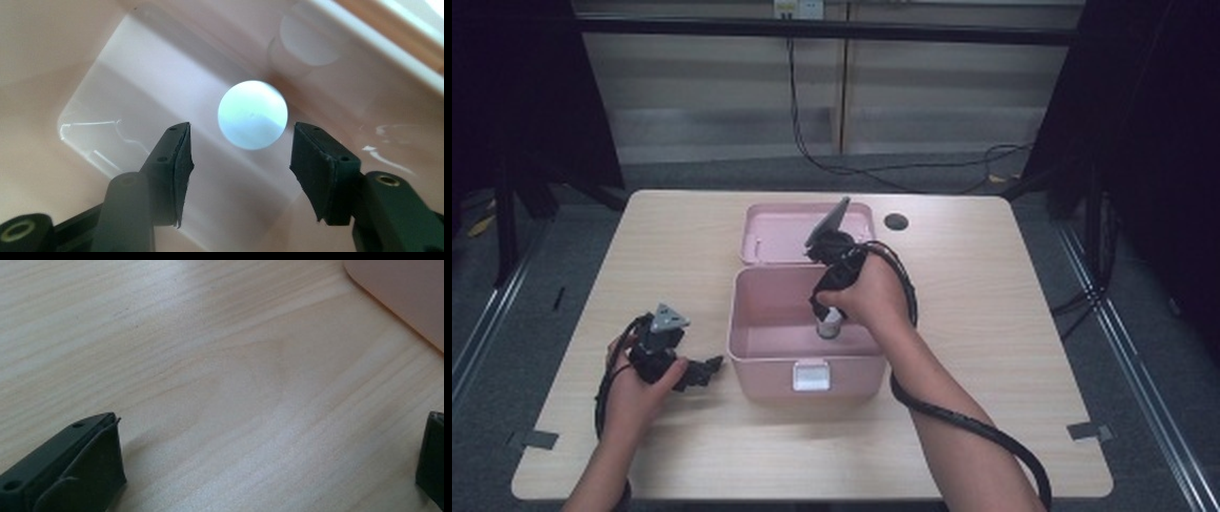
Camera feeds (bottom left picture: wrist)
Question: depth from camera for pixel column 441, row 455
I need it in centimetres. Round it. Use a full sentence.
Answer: In this image, the depth of pixel column 441, row 455 is roughly 7 centimetres.

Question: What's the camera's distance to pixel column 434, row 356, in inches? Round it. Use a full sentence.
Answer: Pixel column 434, row 356 is at a depth of 5 inches.

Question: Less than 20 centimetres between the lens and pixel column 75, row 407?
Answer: yep

